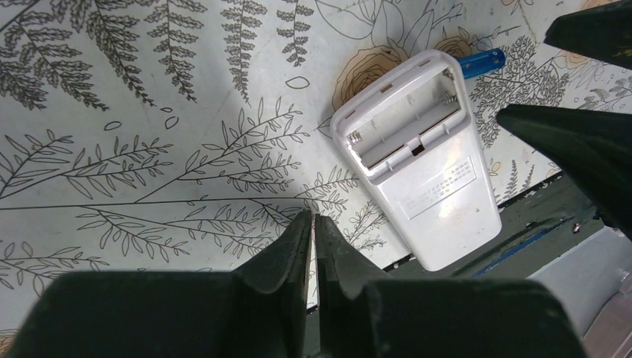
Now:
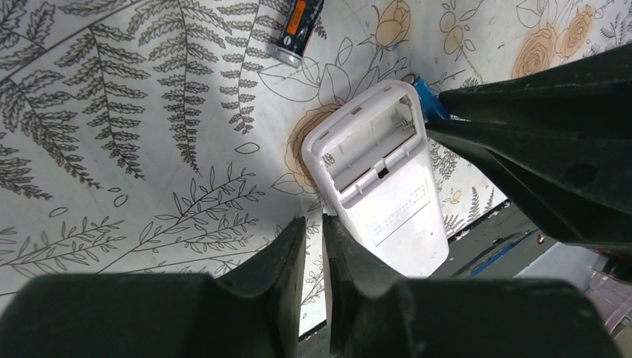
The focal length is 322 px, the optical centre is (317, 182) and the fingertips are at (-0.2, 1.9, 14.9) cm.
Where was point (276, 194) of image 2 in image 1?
[320, 138]
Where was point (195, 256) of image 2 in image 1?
[236, 194]
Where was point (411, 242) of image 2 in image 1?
[451, 218]
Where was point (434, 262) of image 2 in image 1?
[480, 238]
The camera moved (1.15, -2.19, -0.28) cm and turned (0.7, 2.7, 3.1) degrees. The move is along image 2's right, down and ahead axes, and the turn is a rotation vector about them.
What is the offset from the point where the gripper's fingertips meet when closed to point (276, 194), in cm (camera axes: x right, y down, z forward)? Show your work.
Same point in image 1: (320, 138)
Lens distortion: small
Corrected for the turn = (320, 138) rotated by (-0.7, -2.7, -3.1) degrees = (303, 142)
Shift in y = 142 − 194 = -52 px
Pixels from centre = 142 − 182 = -40 px
Depth = (focal length × move down − pixels from centre × move ahead) / shift = (322 × (-2.19) − (-40) × (-0.28)) / (-52) = (-705.18 − 11.2) / (-52) = -716.38 / (-52) = 13.8 cm
Right of the camera = (x − centre x) × depth / focal length = (276 − 317) × 13.8 / 322 = -1.8 cm
Down from the camera = (y − centre y) × depth / focal length = (194 − 182) × 13.8 / 322 = 0.5 cm
Offset = (right, down, depth) − fingertips = (-1.8, 0.5, 13.8) − (-0.2, 1.9, 14.9) = (-1.6, -1.4, -1.1) cm
Would closing now pinch that exact spot? maybe
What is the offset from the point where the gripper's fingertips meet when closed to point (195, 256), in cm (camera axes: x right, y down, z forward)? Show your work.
Same point in image 1: (236, 194)
Lens distortion: small
Corrected for the turn = (236, 194) rotated by (-0.7, -2.7, -3.1) degrees = (221, 203)
Shift in y = 203 − 256 = -53 px
Pixels from centre = 203 − 182 = 21 px
Depth = (focal length × move down − pixels from centre × move ahead) / shift = (322 × (-2.19) − 21 × (-0.28)) / (-53) = (-705.18 − (-5.88)) / (-53) = -699.3 / (-53) = 13.2 cm
Right of the camera = (x − centre x) × depth / focal length = (195 − 317) × 13.2 / 322 = -5.0 cm
Down from the camera = (y − centre y) × depth / focal length = (256 − 182) × 13.2 / 322 = 3.0 cm
Offset = (right, down, depth) − fingertips = (-5.0, 3.0, 13.2) − (-0.2, 1.9, 14.9) = (-4.8, 1.1, -1.7) cm
Would closing now pinch that exact spot? maybe
